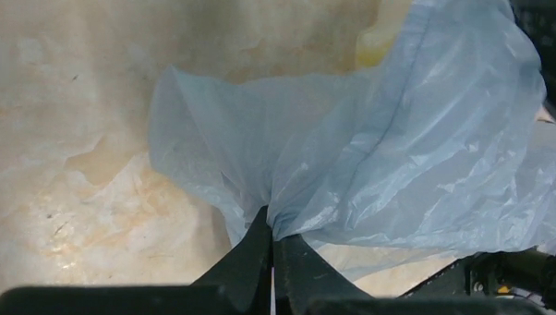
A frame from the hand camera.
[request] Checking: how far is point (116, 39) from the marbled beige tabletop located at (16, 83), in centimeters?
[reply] About 6.7 cm, straight-line.
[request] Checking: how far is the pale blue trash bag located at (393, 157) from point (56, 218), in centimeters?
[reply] About 22.3 cm, straight-line.
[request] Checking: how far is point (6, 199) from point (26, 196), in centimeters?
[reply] About 1.1 cm, straight-line.
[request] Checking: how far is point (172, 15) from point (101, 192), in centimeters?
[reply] About 13.3 cm, straight-line.
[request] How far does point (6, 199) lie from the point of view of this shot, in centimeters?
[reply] The depth is 23.9 cm.
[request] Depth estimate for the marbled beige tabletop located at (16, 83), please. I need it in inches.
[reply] The camera is 9.2 in from the marbled beige tabletop located at (16, 83).
